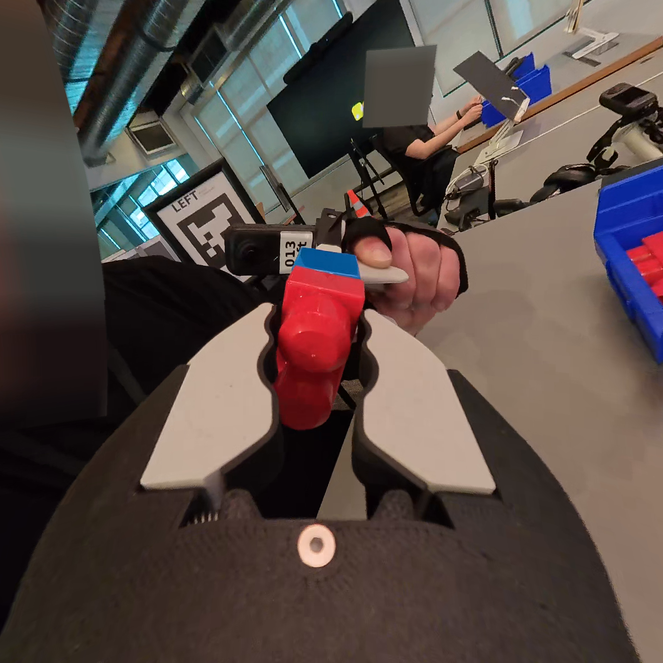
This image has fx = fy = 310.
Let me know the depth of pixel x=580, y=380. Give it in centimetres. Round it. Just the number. 32
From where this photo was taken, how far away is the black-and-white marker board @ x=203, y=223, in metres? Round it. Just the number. 0.80
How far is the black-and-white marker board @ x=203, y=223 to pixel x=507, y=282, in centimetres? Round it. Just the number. 71
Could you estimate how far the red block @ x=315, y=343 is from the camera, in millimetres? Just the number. 113
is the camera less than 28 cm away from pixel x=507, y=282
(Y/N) N
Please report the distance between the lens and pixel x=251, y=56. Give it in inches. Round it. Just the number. 167
